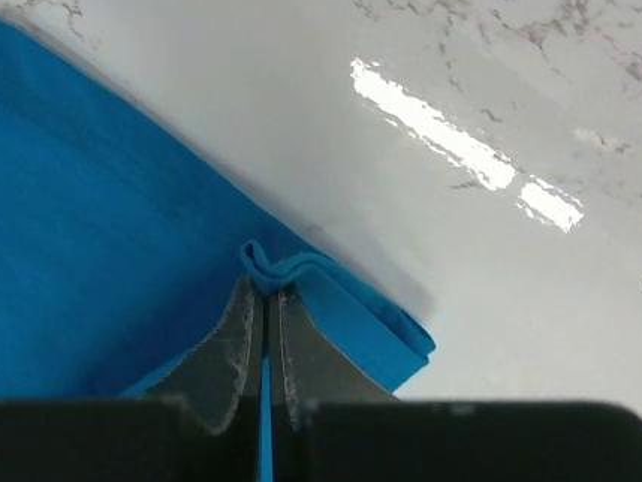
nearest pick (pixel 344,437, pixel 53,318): Pixel 344,437.
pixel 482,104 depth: 17cm.
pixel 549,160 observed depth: 18cm.
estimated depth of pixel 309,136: 17cm.
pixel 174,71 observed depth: 16cm.
